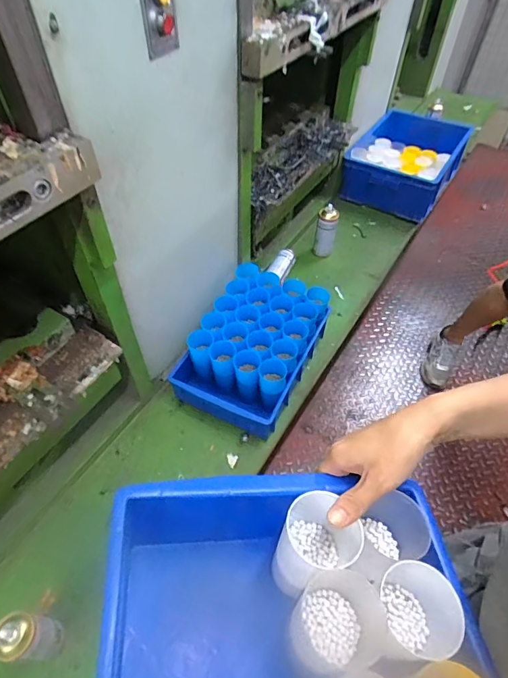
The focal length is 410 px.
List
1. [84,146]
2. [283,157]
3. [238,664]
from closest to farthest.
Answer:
1. [238,664]
2. [84,146]
3. [283,157]

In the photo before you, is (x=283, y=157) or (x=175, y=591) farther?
(x=283, y=157)

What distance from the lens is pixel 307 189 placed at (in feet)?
4.375

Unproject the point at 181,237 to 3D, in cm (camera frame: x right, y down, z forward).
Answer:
(-17.2, -24.0, 97.6)

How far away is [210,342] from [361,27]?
86.0cm

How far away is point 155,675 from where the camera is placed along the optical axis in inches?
13.08

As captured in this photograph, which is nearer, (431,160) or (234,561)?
(234,561)

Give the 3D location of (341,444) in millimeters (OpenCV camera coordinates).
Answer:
(78, 95, 372)

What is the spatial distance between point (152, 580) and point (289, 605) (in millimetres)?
129

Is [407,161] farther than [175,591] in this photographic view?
Yes

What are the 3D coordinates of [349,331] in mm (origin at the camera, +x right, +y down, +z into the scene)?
(272, -22, 1185)

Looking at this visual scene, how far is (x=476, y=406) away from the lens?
34.9cm

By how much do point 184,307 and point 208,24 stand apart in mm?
588

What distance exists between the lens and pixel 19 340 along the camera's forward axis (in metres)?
0.724

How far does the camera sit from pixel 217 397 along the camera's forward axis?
3.041 feet

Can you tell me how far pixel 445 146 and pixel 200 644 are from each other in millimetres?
1777

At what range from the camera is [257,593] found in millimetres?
385

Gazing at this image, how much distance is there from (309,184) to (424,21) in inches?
28.42

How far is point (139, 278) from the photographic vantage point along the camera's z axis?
0.965 metres

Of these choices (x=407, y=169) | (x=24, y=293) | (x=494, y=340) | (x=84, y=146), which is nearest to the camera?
(x=84, y=146)

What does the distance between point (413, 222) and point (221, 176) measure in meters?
0.821

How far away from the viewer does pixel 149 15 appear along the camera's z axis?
56.4cm

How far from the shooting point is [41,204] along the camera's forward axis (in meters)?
0.505
